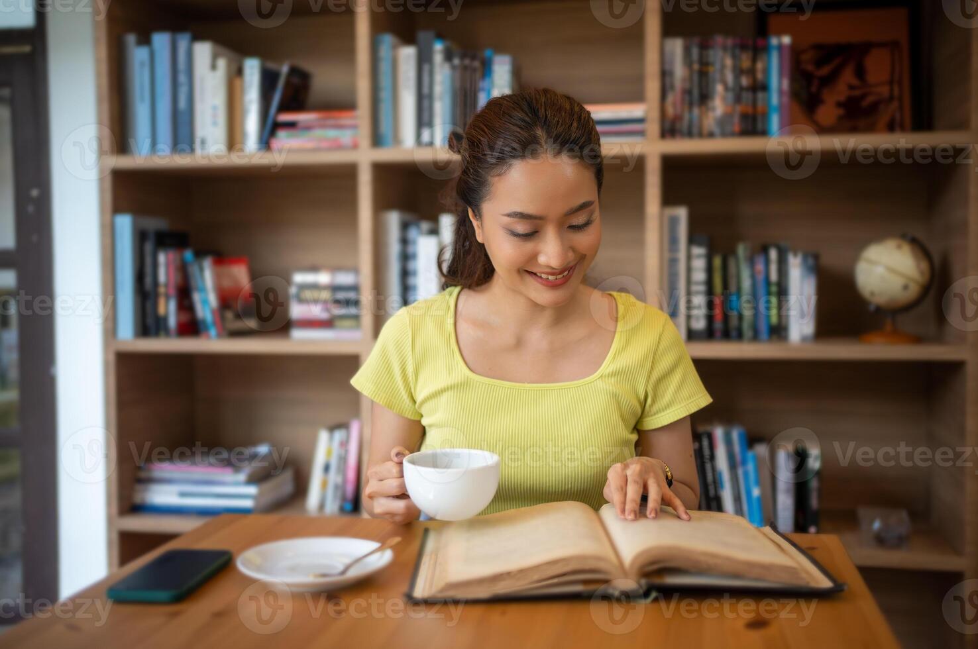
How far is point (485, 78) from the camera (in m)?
2.018
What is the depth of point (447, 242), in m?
2.037
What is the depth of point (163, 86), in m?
2.141
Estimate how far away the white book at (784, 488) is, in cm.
199.6
